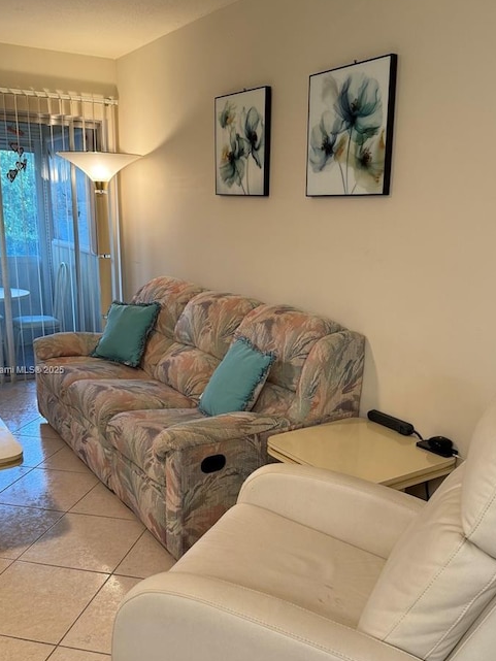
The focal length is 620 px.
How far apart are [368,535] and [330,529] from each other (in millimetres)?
118

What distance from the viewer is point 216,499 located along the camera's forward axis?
2378 millimetres

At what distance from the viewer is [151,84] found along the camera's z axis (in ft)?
14.9

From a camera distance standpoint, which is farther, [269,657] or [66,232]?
[66,232]

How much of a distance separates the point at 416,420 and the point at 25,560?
1.68 metres

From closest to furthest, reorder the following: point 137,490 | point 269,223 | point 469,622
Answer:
point 469,622 → point 137,490 → point 269,223

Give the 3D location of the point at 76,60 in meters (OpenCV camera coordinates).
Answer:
(-1.31, -2.06, 4.90)

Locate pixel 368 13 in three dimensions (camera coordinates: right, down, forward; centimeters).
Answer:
(50, -130, 263)

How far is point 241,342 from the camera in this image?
2925 millimetres

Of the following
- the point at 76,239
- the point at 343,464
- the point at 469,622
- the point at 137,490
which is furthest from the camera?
the point at 76,239

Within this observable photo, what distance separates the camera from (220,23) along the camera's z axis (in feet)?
12.0

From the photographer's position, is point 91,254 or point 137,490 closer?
point 137,490

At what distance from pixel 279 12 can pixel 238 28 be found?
0.41 meters

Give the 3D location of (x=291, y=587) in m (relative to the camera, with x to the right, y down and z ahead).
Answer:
(0.11, 0.65, 1.51)

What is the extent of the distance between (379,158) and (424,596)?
6.19 ft

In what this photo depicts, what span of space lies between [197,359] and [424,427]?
130cm

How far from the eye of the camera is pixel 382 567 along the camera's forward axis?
1657 millimetres

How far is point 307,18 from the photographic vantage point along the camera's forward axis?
2987 mm

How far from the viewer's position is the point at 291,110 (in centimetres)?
314

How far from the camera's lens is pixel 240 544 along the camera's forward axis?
168 cm

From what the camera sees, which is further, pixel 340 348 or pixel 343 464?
pixel 340 348

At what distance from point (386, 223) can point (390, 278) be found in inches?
9.1

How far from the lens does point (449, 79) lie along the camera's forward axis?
2.28 meters
